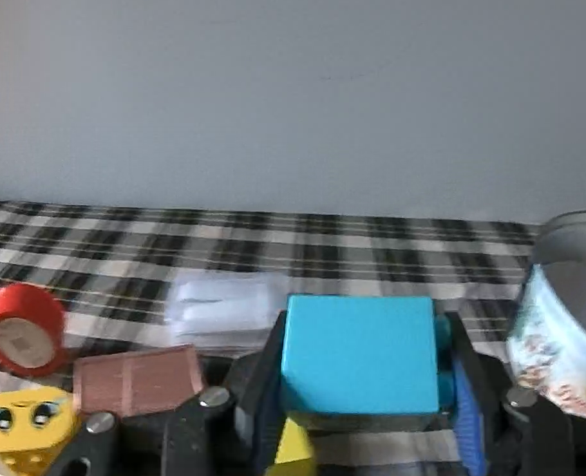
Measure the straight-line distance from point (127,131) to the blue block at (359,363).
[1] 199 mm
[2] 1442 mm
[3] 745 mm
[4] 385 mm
4
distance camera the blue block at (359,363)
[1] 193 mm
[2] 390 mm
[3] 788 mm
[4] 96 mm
4
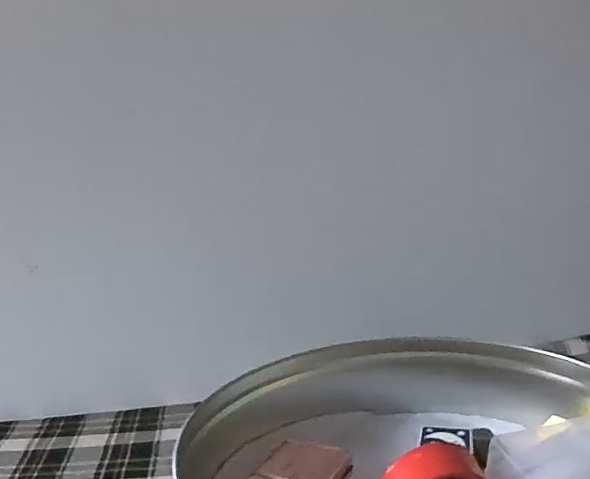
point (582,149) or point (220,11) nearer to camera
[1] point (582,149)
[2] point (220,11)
2
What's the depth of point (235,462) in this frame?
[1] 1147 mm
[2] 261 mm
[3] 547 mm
2
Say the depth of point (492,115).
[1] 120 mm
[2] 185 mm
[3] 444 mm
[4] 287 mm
3
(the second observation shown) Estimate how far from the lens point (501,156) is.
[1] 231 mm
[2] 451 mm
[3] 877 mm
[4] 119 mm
2
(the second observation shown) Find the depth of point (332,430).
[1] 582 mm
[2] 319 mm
2
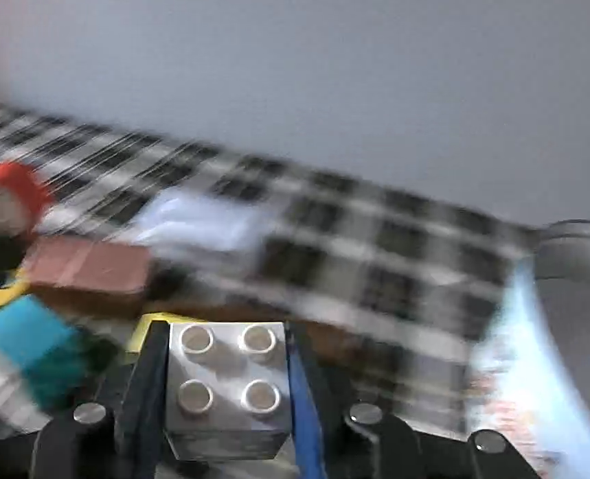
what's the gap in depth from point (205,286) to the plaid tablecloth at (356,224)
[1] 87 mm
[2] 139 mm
1
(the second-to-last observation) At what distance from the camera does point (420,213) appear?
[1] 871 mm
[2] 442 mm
2
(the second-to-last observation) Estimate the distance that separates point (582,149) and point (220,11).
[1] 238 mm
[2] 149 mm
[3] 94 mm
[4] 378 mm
4
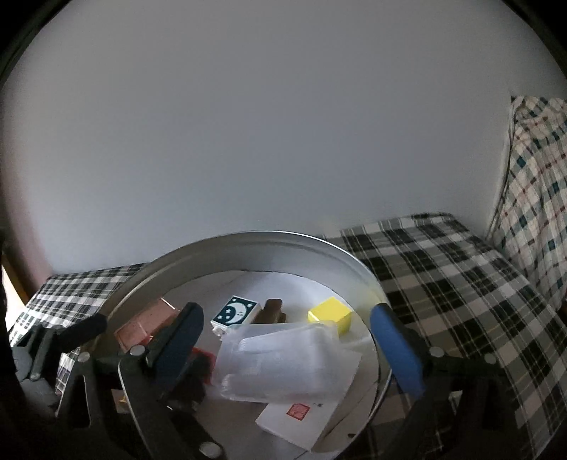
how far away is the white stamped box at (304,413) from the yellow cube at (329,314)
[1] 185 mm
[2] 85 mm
2
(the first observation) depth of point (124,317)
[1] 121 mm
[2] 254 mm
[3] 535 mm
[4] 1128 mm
2
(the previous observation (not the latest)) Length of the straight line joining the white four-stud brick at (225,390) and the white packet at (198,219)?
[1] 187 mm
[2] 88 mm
1
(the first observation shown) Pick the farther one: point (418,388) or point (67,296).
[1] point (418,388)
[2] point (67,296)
2
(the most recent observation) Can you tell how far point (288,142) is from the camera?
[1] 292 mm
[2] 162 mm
1
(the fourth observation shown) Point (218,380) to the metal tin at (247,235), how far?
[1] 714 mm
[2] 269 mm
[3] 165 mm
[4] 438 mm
3
